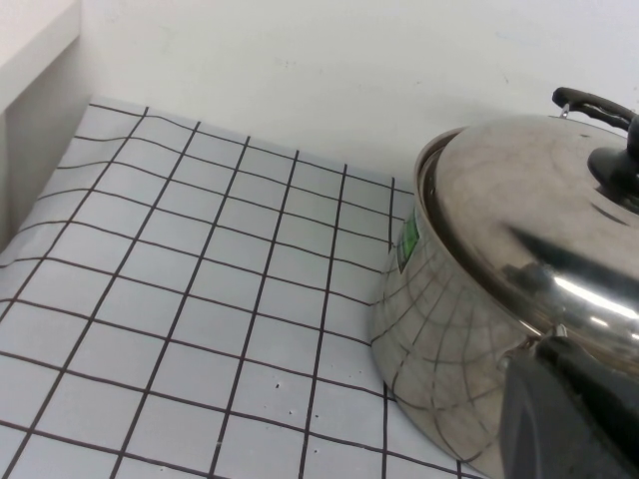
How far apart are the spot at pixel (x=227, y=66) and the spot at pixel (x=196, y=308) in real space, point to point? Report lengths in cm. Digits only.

26.2

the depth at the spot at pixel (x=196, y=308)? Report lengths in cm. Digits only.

44.6

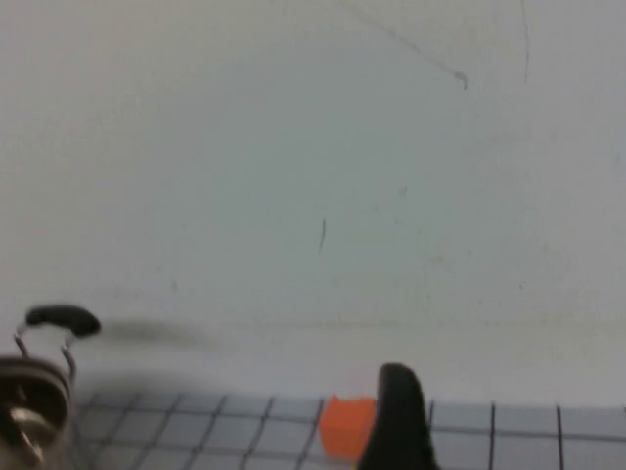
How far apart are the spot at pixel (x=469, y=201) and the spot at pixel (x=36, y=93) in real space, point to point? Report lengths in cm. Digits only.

32.2

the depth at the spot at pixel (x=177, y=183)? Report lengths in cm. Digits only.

44.7

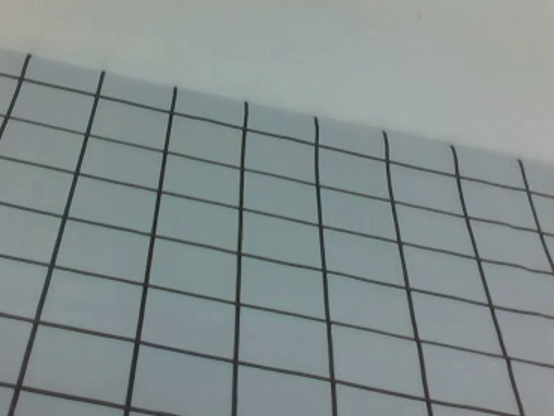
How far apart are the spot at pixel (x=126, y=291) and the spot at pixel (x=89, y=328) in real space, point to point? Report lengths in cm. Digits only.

3.4

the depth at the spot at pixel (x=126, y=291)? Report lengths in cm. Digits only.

45.0

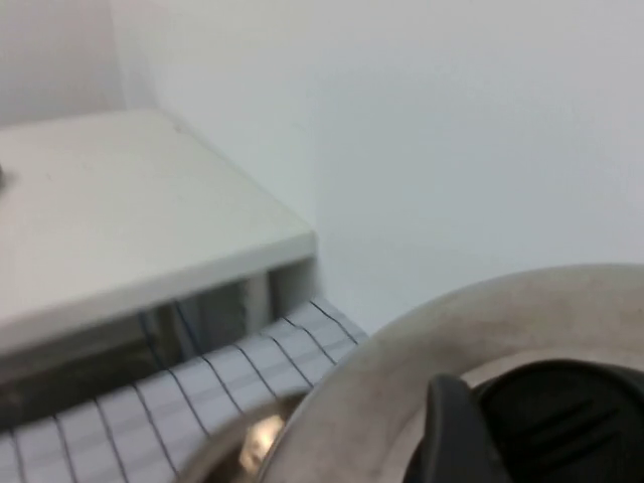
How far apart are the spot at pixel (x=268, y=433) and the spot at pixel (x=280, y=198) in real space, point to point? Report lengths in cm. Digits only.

46.6

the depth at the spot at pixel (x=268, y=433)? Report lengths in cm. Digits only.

42.4

